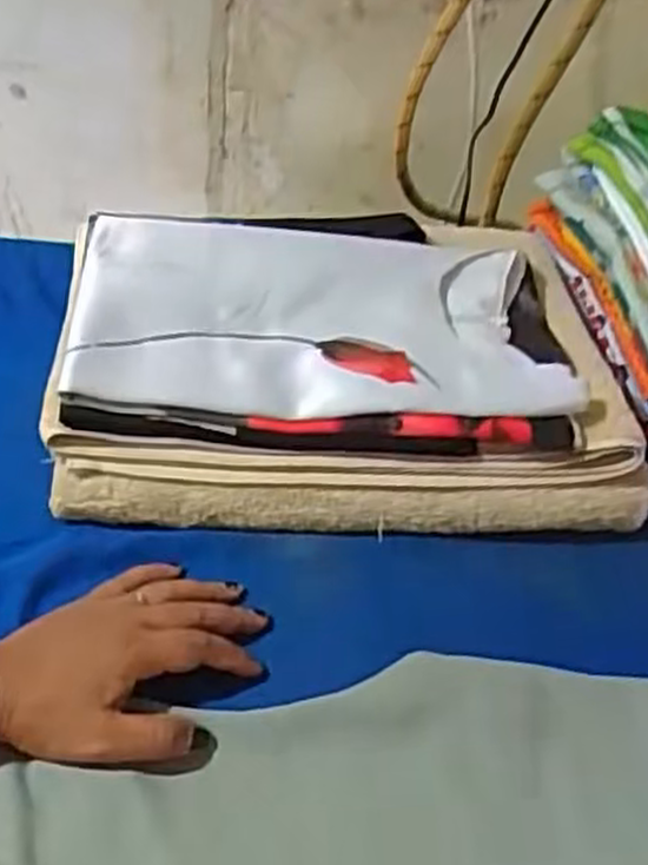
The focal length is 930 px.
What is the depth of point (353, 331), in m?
0.64
